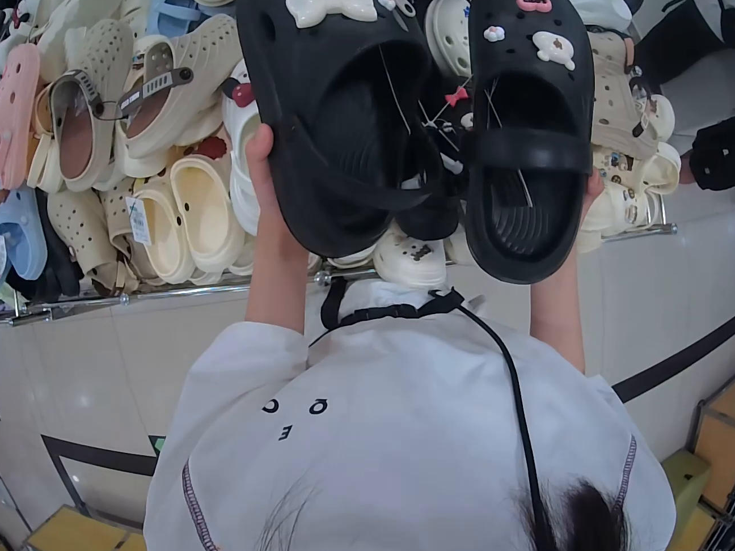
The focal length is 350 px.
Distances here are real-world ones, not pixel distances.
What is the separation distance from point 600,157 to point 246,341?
0.640 metres

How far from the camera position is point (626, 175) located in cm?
50.0

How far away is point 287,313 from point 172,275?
0.315 m

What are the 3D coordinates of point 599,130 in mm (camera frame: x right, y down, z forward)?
(374, -227, 432)

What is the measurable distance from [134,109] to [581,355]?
2.116 ft

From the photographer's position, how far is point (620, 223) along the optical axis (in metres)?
0.506

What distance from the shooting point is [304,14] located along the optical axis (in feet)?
0.528

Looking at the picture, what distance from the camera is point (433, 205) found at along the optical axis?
0.463 m

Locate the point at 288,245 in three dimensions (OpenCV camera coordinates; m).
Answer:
(-0.070, -0.026, 0.301)

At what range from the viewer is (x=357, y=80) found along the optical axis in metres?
0.237

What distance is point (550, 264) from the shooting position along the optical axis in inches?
9.54

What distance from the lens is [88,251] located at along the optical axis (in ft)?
1.575

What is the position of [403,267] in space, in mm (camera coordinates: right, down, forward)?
(49, -12, 478)

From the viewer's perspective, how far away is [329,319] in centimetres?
42.6

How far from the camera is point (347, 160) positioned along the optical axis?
0.832 ft
